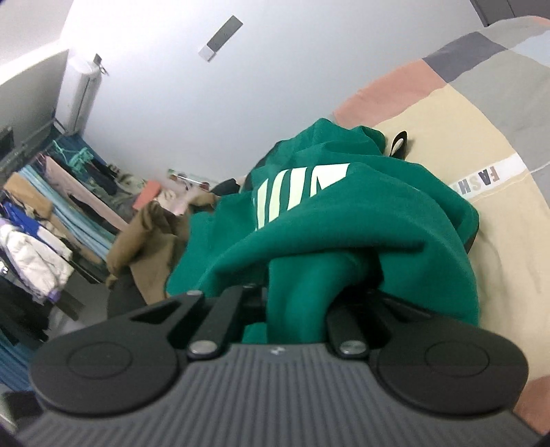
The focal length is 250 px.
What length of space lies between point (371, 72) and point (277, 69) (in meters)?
0.524

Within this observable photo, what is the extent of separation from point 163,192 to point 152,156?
31.9 centimetres

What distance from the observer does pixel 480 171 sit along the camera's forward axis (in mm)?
194

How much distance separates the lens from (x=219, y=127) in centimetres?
159.8

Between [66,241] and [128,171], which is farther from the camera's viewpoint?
[128,171]

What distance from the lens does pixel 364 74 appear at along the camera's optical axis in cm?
118.9

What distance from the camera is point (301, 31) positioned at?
109.1 cm

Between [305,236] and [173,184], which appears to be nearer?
[305,236]

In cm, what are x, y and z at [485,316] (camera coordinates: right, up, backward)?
(15.0, -7.4, -12.9)

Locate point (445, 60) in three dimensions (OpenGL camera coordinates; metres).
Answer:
(0.300, 0.277, -0.325)

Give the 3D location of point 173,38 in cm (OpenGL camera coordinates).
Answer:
(-64.3, 107.0, -118.7)

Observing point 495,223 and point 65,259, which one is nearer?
point 495,223

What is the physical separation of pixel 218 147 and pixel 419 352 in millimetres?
1798

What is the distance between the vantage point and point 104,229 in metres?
1.462

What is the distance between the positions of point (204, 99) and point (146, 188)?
3.033 ft

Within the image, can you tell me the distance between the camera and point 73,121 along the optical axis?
1.589 m

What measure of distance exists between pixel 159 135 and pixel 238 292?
1954 millimetres

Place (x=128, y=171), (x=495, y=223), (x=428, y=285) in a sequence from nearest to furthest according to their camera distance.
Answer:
(x=428, y=285) → (x=495, y=223) → (x=128, y=171)

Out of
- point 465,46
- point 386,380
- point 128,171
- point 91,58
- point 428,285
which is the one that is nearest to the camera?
point 386,380

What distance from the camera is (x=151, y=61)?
1303 millimetres

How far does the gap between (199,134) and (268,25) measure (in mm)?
883

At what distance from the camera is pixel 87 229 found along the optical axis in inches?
51.47

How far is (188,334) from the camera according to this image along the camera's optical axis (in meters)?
0.070
